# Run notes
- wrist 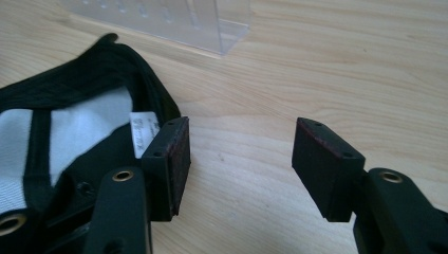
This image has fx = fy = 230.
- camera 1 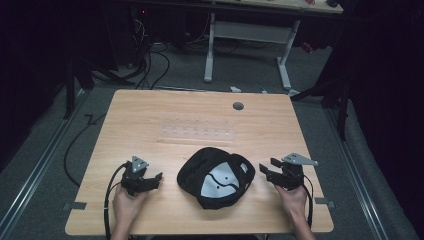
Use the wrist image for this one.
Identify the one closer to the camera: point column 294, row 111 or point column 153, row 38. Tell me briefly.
The closer one is point column 294, row 111.
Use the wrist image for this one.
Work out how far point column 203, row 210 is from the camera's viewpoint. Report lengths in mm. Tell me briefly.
The depth is 150 millimetres.
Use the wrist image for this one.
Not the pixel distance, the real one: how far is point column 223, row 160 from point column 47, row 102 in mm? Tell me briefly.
Looks like 177 millimetres.
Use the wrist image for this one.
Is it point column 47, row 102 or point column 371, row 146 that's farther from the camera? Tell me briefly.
Point column 47, row 102 is farther.
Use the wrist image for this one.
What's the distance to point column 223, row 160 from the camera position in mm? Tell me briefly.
171 millimetres or so.
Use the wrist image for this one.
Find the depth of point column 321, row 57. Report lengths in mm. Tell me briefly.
Roughly 230 millimetres.
